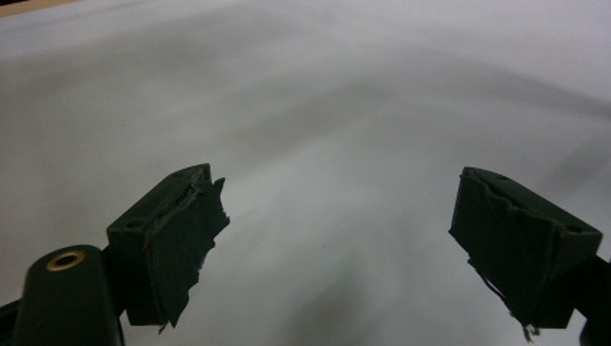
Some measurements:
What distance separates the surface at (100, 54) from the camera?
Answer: 276 mm
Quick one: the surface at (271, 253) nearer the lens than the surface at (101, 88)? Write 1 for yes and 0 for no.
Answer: 1
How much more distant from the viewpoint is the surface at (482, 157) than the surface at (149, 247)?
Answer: 134 mm
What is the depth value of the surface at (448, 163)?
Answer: 196 mm
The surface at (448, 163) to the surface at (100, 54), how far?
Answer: 301 mm
